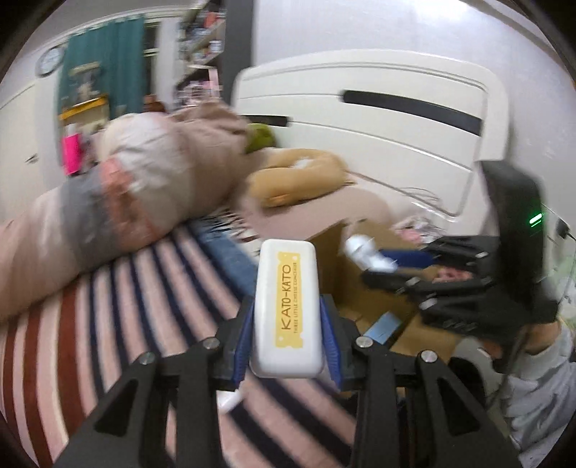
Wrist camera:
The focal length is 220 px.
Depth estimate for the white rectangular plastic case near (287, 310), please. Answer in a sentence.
The distance between the lens and the white rectangular plastic case near (287, 310) is 11.3 centimeters.
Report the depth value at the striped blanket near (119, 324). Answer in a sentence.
Judging by eye, the striped blanket near (119, 324) is 32.9 centimeters from the camera.
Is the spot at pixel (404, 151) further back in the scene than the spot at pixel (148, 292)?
yep
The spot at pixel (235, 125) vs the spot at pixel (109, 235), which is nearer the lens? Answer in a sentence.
In this photo, of the spot at pixel (235, 125) and the spot at pixel (109, 235), the one closer to the camera is the spot at pixel (109, 235).
